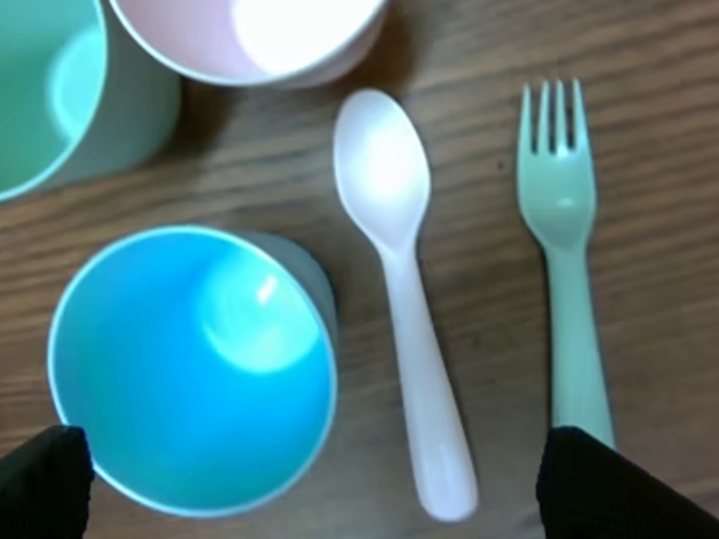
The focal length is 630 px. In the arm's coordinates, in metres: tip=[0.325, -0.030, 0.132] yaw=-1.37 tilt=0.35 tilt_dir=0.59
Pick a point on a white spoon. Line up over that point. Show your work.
White spoon: at (380, 156)
Spot straight below the gripper: (359, 288)
Offset right in the picture ≈ 0.008 m
Offset up in the picture ≈ 0.048 m
Picture right, in the arm's axes = (cos(yaw), sin(yaw)) = (cos(-1.37), sin(-1.37)) = (0.199, -0.980)
Picture up, in the arm's axes = (-sin(yaw), cos(yaw)) = (0.980, 0.199)
Move = offset right × picture right + offset up × picture up = 0.008 × (0.199, -0.980) + 0.048 × (0.980, 0.199) = (0.049, 0.002) m
Goal = tip + move = (0.325, -0.030) + (0.049, 0.002) = (0.374, -0.028) m
Distance to move = √(0.049² + 0.002²) = 0.049 m
Lined up already (within 0.02 m)? 0.049 ≥ 0.02, so no
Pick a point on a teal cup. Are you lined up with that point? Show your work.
Teal cup: at (12, 101)
Spot straight below the gripper: (359, 288)
Offset right in the picture ≈ -0.124 m
Offset up in the picture ≈ 0.069 m
Picture right, in the arm's axes = (cos(yaw), sin(yaw)) = (cos(-1.37), sin(-1.37)) = (0.199, -0.980)
Picture up, in the arm's axes = (-sin(yaw), cos(yaw)) = (0.980, 0.199)
Move = offset right × picture right + offset up × picture up = -0.124 × (0.199, -0.980) + 0.069 × (0.980, 0.199) = (0.043, 0.135) m
Goal = tip + move = (0.325, -0.030) + (0.043, 0.135) = (0.368, 0.105) m
Distance to move = √(0.043² + 0.135²) = 0.142 m
Lined up (within 0.02 m)? 0.142 ≥ 0.02, so no
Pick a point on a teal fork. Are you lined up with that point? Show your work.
Teal fork: at (556, 189)
Spot straight below the gripper: (359, 288)
Offset right in the picture ≈ 0.067 m
Offset up in the picture ≈ 0.038 m
Picture right, in the arm's axes = (cos(yaw), sin(yaw)) = (cos(-1.37), sin(-1.37)) = (0.199, -0.980)
Picture up, in the arm's axes = (-sin(yaw), cos(yaw)) = (0.980, 0.199)
Move = offset right × picture right + offset up × picture up = 0.067 × (0.199, -0.980) + 0.038 × (0.980, 0.199) = (0.051, -0.058) m
Goal = tip + move = (0.325, -0.030) + (0.051, -0.058) = (0.376, -0.088) m
Distance to move = √(0.051² + (-0.058)²) = 0.077 m
Lined up (within 0.02 m)? 0.077 ≥ 0.02, so no
